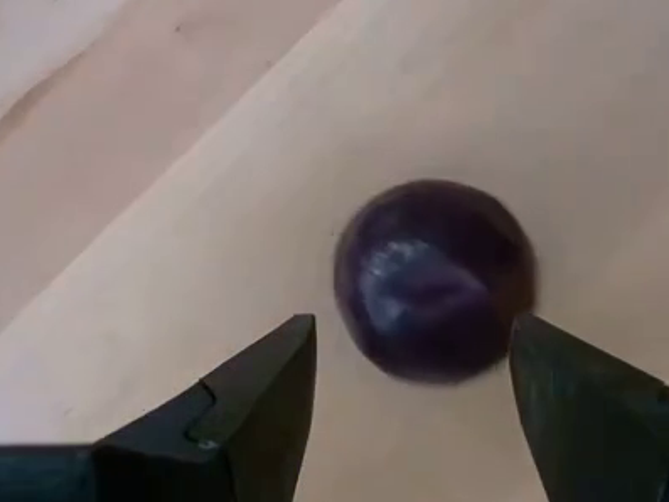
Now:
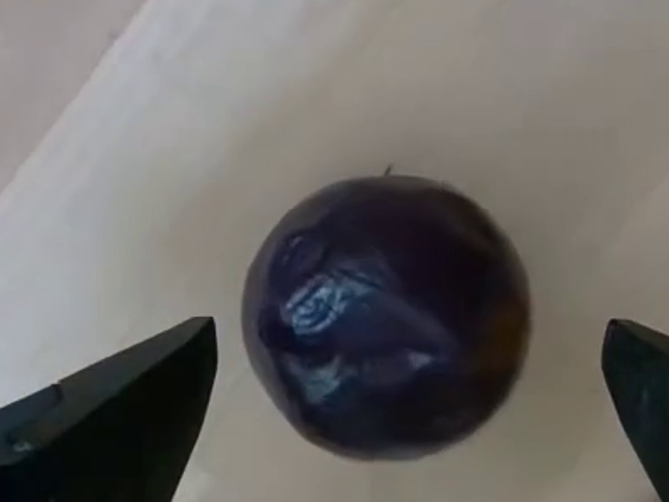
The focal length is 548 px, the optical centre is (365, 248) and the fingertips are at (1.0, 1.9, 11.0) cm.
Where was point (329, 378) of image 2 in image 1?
[392, 309]
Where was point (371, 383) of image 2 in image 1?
[421, 314]
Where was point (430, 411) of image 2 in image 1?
[456, 343]
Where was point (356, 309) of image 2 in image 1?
[417, 263]
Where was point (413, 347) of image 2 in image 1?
[453, 293]
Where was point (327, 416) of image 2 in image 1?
[386, 338]
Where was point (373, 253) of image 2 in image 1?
[433, 228]
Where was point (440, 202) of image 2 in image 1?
[483, 201]
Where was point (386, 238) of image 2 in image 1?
[444, 218]
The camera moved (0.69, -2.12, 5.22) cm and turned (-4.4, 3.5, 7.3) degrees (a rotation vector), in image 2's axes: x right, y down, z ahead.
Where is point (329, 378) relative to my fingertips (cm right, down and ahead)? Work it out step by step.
In image 1: (392, 309)
Lens distortion: small
Corrected for the turn = (392, 309) rotated by (4.4, -3.5, -7.3) degrees = (363, 265)
Shift in y = 265 - 378 = -113 px
Pixels from centre = 265 - 248 = 17 px
Depth = (focal length × move down - pixels from centre × move ahead) / shift = (548 × (-2.12) - 17 × 5.22) / (-113) = (-1161.76 - 88.74) / (-113) = -1250.5 / (-113) = 11.1 cm
Right of the camera = (x - centre x) × depth / focal length = (329 - 365) × 11.1 / 548 = -0.7 cm
Down from the camera = (y - centre y) × depth / focal length = (378 - 248) × 11.1 / 548 = 2.6 cm
From the fingertips = (right, down, depth) - fingertips = (-0.7, 2.6, 11.1) - (1.0, 1.9, 11.0) = (-1.7, 0.7, 0.1) cm
Between the fingers? yes
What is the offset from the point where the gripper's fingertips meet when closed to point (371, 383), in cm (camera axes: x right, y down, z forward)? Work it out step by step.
In image 1: (421, 314)
Lens distortion: small
Corrected for the turn = (421, 314) rotated by (4.4, -3.5, -7.3) degrees = (392, 266)
Shift in y = 266 - 383 = -117 px
Pixels from centre = 266 - 248 = 18 px
Depth = (focal length × move down - pixels from centre × move ahead) / shift = (548 × (-2.12) - 18 × 5.22) / (-117) = (-1161.76 - 93.96) / (-117) = -1255.72 / (-117) = 10.7 cm
Right of the camera = (x - centre x) × depth / focal length = (371 - 365) × 10.7 / 548 = 0.1 cm
Down from the camera = (y - centre y) × depth / focal length = (383 - 248) × 10.7 / 548 = 2.6 cm
From the fingertips = (right, down, depth) - fingertips = (0.1, 2.6, 10.7) - (1.0, 1.9, 11.0) = (-0.9, 0.7, -0.3) cm
Between the fingers? yes
